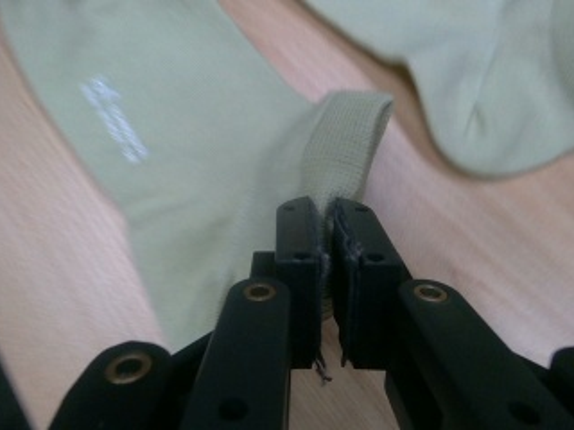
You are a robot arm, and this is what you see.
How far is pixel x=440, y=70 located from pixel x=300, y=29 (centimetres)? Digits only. 5.7
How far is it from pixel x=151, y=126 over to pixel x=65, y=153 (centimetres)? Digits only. 3.2
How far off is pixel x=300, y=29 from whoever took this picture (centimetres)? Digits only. 15.6
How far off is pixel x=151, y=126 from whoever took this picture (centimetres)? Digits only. 14.1
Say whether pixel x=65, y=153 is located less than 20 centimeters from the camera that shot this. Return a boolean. True
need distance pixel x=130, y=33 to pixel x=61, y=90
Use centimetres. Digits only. 3.5
